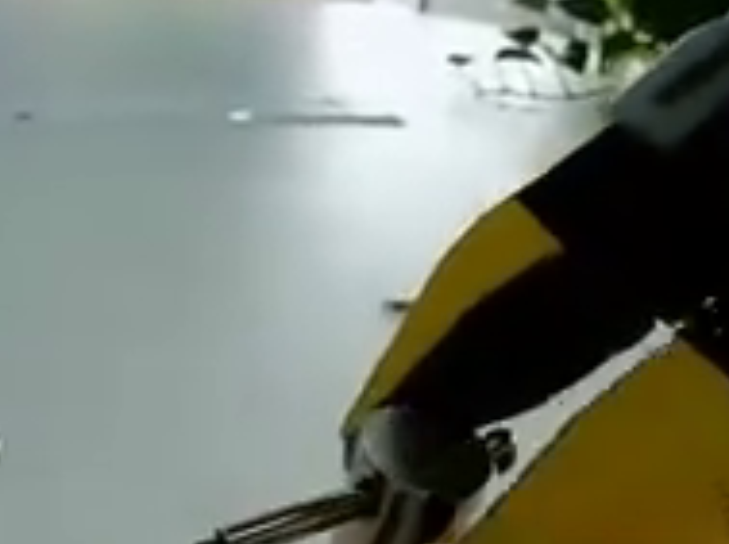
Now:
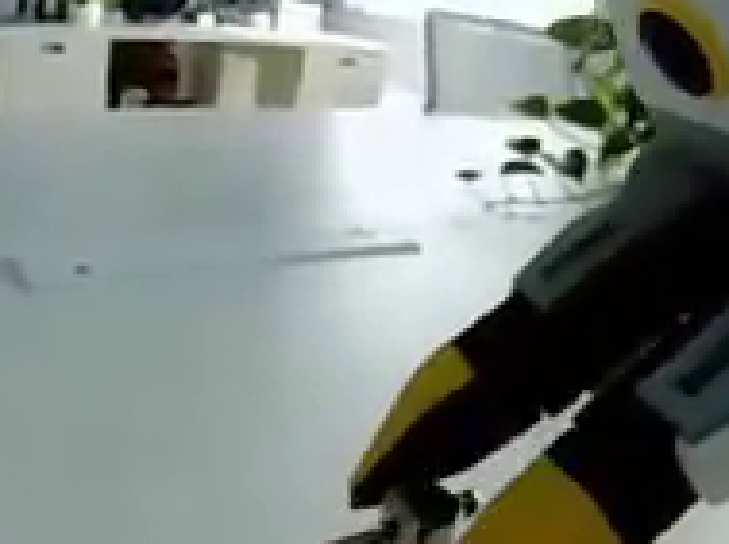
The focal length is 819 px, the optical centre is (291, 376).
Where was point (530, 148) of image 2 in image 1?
[527, 38]
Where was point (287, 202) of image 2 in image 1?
[265, 69]
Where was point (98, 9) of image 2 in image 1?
out of view
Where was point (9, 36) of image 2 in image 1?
out of view
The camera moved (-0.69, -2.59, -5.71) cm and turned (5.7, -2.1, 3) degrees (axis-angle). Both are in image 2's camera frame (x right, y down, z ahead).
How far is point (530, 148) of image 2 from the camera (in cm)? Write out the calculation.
Same point in image 1: (527, 38)
Lens distortion: too large to triangulate
Estimated depth ≈ 75.2 cm
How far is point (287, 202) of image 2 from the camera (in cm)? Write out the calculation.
Same point in image 1: (265, 69)
Lens distortion: too large to triangulate
Estimated depth ≈ 67.5 cm
